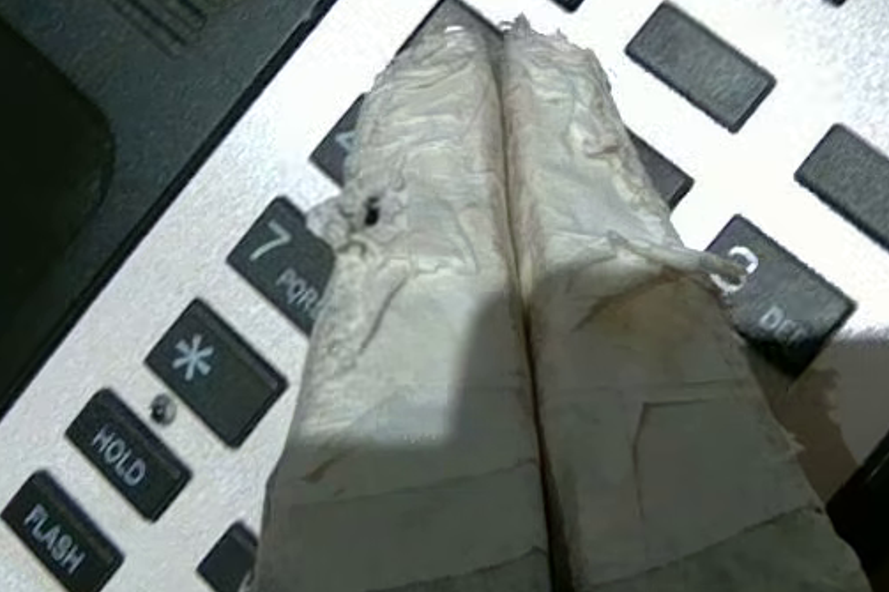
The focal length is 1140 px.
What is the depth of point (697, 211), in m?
0.122
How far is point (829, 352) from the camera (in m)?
0.116
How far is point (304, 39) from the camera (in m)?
0.138
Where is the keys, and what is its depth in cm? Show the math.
Position in the image: (702, 68)
Endpoints: (644, 25), (757, 109)
Apparent span = √((757 - 644)² + (109 - 25)²) = 141 px
True span ≈ 1.5 cm
Distance from the camera = focal length · true span / apparent span = 1140 · 1.5 / 141 = 12.1 cm
